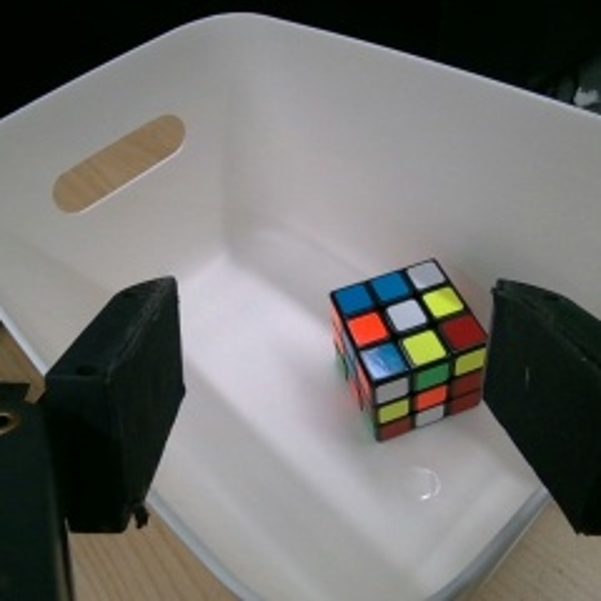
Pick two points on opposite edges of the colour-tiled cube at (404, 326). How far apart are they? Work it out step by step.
Actual size ≈ 7.6 cm
Endpoints: (385, 274), (439, 420)
Size in pixels = √((439 - 385)² + (420 - 274)²) = 156 px
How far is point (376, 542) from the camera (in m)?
0.24
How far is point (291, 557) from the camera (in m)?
0.24
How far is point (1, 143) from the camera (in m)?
0.25
